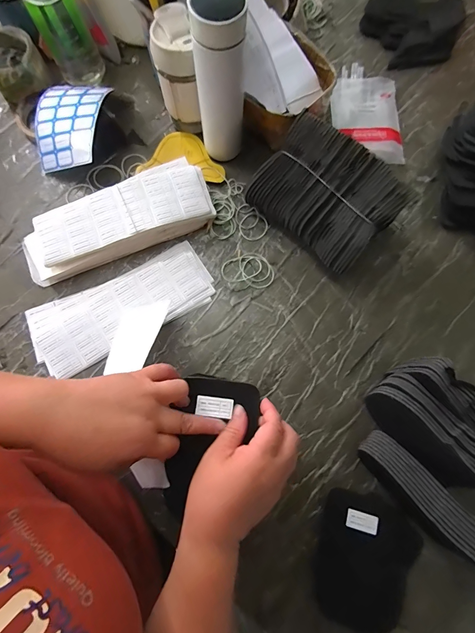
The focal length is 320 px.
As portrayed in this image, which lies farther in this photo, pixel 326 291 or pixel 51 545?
pixel 326 291

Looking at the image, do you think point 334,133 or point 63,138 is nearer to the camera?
point 334,133

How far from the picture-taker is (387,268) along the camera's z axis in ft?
1.656

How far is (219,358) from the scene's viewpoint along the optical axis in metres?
0.481

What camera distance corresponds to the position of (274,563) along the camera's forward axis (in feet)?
1.405

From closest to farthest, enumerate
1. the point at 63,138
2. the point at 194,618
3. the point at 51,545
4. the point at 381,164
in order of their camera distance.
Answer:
1. the point at 51,545
2. the point at 194,618
3. the point at 381,164
4. the point at 63,138

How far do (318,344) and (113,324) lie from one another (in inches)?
12.23

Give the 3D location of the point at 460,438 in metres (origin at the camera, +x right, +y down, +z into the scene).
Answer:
(0.260, 0.141, 0.374)

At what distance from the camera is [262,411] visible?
33.7cm

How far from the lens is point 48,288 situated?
1.618 feet

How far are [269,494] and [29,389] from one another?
23.0cm

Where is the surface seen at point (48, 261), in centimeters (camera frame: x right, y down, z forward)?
(-27.5, -8.2, 46.2)

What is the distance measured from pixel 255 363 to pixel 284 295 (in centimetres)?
11.6

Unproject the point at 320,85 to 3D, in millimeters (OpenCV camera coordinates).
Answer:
(134, -372, 486)

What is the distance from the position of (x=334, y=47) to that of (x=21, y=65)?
546 millimetres

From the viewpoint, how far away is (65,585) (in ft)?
0.670

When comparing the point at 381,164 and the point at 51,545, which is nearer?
the point at 51,545

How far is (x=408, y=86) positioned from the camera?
1.817 ft

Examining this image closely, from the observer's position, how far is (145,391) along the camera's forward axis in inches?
12.12

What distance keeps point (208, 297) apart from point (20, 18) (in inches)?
21.48

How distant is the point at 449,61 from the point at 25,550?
0.887 m

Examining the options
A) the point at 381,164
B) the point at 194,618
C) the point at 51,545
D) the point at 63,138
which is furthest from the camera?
the point at 63,138

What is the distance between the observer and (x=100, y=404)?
0.934 ft
